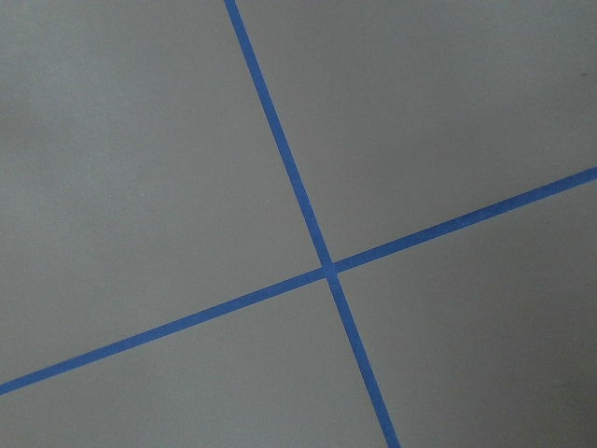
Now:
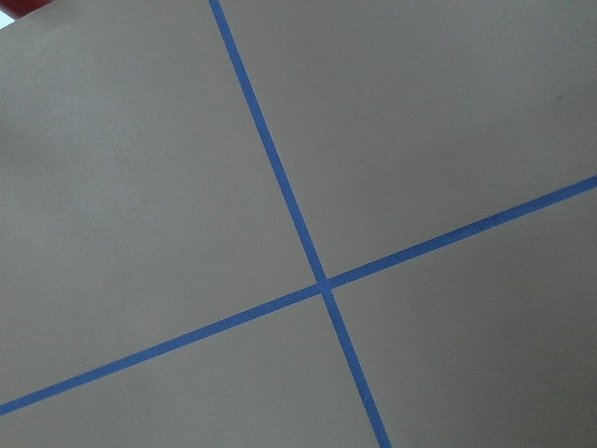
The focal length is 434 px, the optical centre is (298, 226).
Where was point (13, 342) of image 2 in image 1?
[1, 323]
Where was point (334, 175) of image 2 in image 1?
[342, 155]
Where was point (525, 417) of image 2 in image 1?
[532, 407]
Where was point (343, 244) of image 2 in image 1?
[350, 227]
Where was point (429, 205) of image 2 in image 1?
[441, 189]
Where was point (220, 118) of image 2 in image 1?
[222, 91]
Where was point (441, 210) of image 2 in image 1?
[453, 194]
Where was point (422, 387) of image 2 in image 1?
[428, 376]
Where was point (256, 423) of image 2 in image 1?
[255, 410]
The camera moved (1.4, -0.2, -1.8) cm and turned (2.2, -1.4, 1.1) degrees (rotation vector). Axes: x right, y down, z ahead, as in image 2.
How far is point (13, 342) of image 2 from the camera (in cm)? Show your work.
Match in image 1: (1, 323)
Lens distortion: small
With the camera's turn undone = (1, 323) rotated by (-2.2, 1.4, -1.1) degrees = (16, 345)
Parallax in x = 16 - 13 = 3 px, too small to triangulate
Estimated depth ~ 45.5 cm
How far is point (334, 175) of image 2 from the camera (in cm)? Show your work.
Match in image 1: (342, 155)
Lens distortion: small
With the camera's turn undone = (342, 155) rotated by (-2.2, 1.4, -1.1) degrees = (351, 171)
Parallax in x = 351 - 334 = 17 px
Pixels from centre = 351 - 298 = 53 px
Depth = (focal length * move right - pixels from centre * move ahead) / parallax = (434 * 1.4 - 53 * (-1.8)) / 17 = (607.6 - (-95.4)) / 17 = 703 / 17 = 41.4 cm
